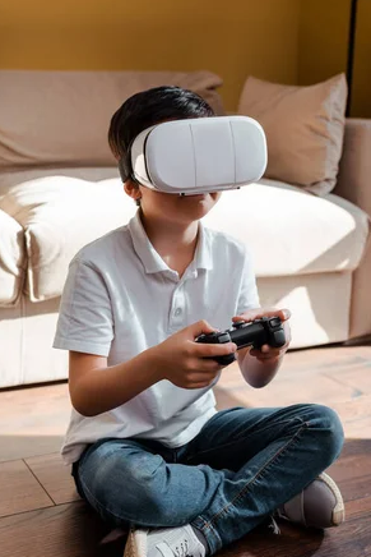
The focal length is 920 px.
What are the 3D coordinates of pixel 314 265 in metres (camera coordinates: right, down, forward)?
(0.35, -0.04, 2.51)

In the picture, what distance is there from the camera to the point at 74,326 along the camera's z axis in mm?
1441

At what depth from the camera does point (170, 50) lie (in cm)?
344

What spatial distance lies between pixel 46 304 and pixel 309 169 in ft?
3.02

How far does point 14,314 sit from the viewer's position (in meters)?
2.17

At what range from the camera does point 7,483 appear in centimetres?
173

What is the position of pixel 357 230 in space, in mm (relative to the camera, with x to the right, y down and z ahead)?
(481, -134, 2558)

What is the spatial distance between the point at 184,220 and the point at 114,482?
42cm

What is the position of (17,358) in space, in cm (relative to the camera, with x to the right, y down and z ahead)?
(-40, 19, 219)

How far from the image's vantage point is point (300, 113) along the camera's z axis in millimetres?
2723

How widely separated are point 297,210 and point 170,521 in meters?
1.24

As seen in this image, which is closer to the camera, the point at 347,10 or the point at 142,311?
the point at 142,311

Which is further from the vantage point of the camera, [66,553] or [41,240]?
[41,240]

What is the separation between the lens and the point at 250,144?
1.18 m

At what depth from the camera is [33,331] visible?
7.21 ft

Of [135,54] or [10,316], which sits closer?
[10,316]

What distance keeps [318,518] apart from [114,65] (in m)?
2.22

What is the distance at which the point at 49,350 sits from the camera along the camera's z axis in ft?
7.30

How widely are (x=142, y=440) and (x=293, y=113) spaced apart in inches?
58.1

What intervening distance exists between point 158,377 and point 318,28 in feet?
8.60

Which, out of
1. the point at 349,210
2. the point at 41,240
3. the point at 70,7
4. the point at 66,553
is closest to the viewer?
the point at 66,553

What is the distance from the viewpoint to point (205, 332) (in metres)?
1.27

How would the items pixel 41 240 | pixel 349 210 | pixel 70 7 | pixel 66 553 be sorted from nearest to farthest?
1. pixel 66 553
2. pixel 41 240
3. pixel 349 210
4. pixel 70 7
